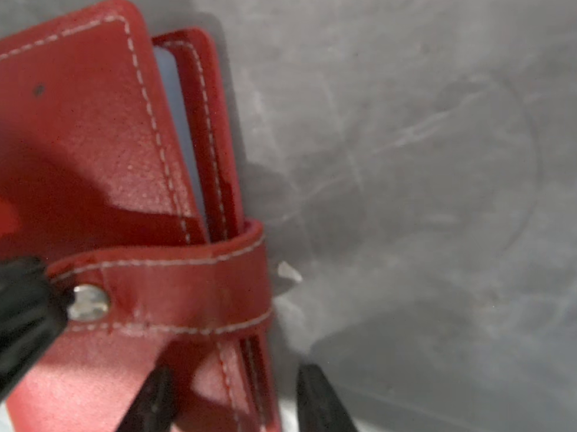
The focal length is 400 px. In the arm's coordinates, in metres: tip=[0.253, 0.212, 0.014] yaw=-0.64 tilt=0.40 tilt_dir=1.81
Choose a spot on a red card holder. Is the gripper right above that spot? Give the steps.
Red card holder: pixel (39, 118)
Spot straight below the gripper: (227, 386)
Offset right in the picture ≈ -0.040 m
Offset up in the picture ≈ 0.059 m
Picture right, in the arm's axes = (cos(yaw), sin(yaw)) = (cos(-0.64), sin(-0.64)) = (0.802, -0.597)
Picture up, in the arm's axes = (-sin(yaw), cos(yaw)) = (0.597, 0.802)
Move = offset right × picture right + offset up × picture up = -0.040 × (0.802, -0.597) + 0.059 × (0.597, 0.802) = (0.003, 0.071) m
New position = tip + move = (0.253, 0.212) + (0.003, 0.071) = (0.256, 0.283) m
Distance to move = √(0.003² + 0.071²) = 0.071 m
Lined up (within 0.02 m)? 0.071 ≥ 0.02, so no
